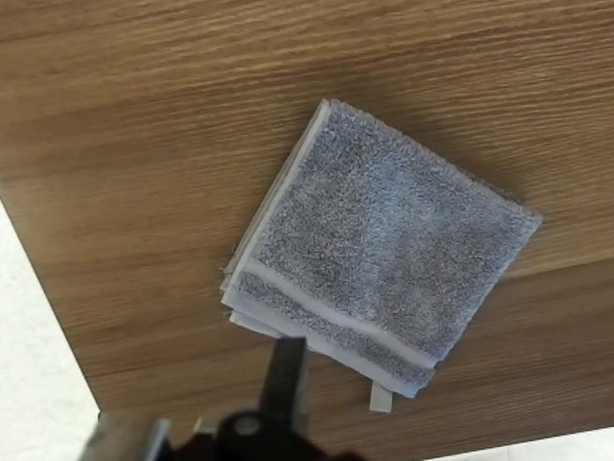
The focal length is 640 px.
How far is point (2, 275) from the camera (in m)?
1.231
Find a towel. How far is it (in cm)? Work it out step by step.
Location: (380, 243)
Edges: (266, 197), (470, 318)
Span in pixels = sqrt((470 - 266)^2 + (318 - 197)^2) = 237 px
Actual span: about 16.0 cm
Depth = focal length * actual span / span in pixels = 640 * 16.0 / 237 = 43.2 cm
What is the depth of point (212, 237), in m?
0.448
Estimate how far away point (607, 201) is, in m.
0.442
